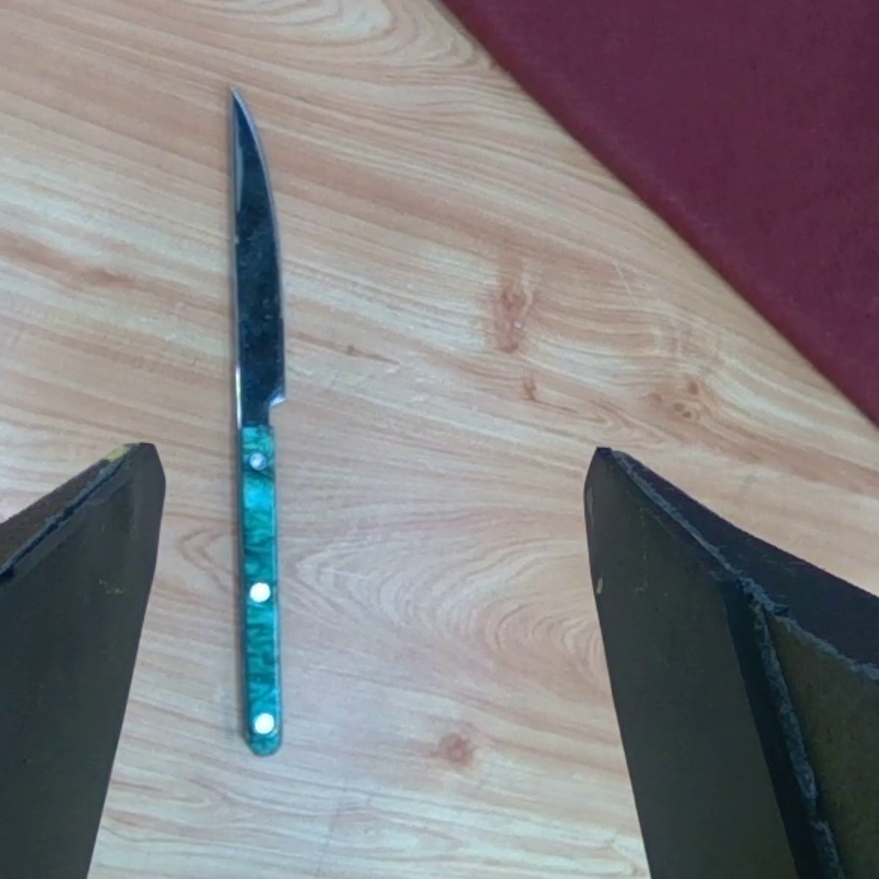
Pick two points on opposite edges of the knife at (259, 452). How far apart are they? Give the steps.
Real span ≈ 22.4 cm
Edge pixels: (255, 126), (264, 756)
Apparent span = sqrt((264 - 255)^2 + (756 - 126)^2) = 630 px
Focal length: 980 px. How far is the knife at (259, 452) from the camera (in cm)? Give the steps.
Distance = focal length * real span / apparent span = 980 * 22.4 / 630 = 34.8 cm
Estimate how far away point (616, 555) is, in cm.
12.9
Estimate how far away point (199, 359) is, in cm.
34.7
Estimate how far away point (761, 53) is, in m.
0.431
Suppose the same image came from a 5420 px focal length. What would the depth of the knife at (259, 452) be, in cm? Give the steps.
Distance = focal length * real span / apparent span = 5420 * 22.4 / 630 = 192.7 cm
